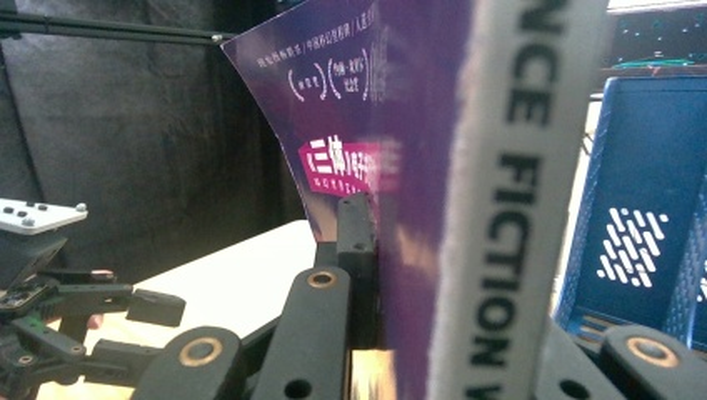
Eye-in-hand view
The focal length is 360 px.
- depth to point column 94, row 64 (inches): 41.4
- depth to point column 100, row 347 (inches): 8.2
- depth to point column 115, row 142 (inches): 44.2
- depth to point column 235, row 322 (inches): 17.4
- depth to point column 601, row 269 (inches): 15.9
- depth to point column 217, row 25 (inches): 50.7
